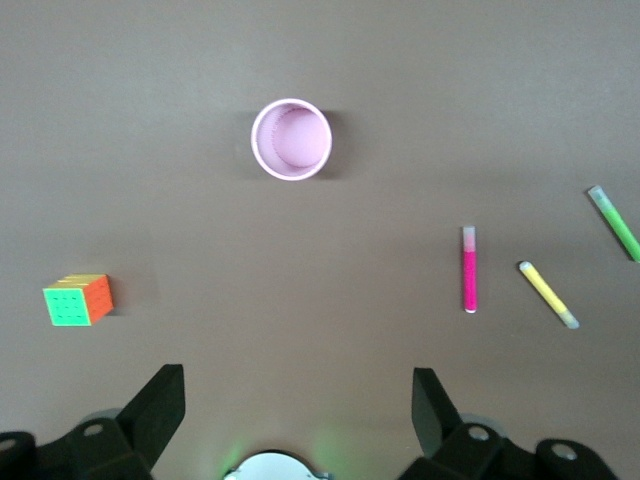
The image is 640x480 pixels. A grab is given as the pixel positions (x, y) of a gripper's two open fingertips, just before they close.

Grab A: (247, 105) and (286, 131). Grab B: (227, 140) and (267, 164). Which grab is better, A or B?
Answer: A

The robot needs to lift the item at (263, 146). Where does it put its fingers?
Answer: [[300, 162], [305, 184]]

